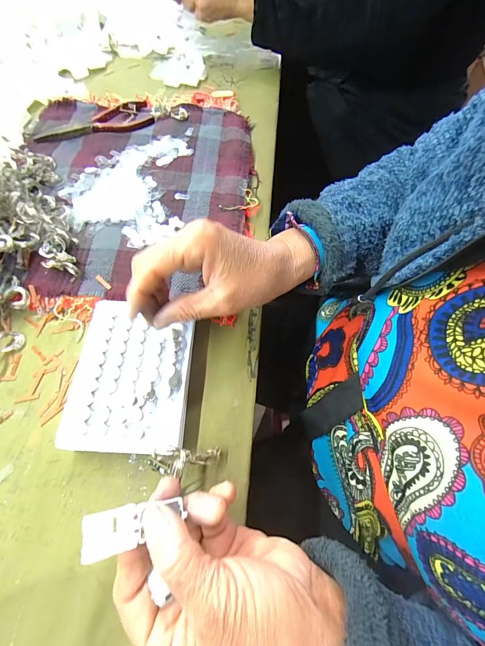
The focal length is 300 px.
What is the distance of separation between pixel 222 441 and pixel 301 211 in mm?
206

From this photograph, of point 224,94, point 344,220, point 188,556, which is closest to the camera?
point 188,556

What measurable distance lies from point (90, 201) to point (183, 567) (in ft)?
1.173

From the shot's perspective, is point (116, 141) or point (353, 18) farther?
point (353, 18)

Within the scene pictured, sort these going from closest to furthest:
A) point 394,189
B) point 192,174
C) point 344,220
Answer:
point 344,220 < point 394,189 < point 192,174

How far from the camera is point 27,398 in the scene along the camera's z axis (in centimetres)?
27.2

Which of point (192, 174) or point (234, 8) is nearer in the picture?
point (192, 174)

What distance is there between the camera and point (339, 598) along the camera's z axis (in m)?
0.174

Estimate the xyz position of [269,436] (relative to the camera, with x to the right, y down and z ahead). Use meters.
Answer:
(0.043, 0.182, 0.489)

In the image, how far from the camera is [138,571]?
6.48 inches

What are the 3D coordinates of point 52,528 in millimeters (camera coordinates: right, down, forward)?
(-143, 154, 228)

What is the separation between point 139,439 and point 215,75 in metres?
0.580

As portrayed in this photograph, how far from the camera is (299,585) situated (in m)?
0.162

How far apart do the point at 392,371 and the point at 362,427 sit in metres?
0.086

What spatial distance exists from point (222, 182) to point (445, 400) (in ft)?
1.061

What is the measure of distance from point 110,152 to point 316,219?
0.301 m

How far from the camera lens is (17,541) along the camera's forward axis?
224 millimetres

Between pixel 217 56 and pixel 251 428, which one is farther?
pixel 217 56

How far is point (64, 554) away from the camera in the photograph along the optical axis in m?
0.222

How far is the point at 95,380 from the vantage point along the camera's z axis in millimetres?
256

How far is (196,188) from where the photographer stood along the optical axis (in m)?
0.366

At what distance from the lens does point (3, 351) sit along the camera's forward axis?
0.939 ft

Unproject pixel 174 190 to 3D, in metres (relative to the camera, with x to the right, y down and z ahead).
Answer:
(-0.082, -0.160, 0.366)
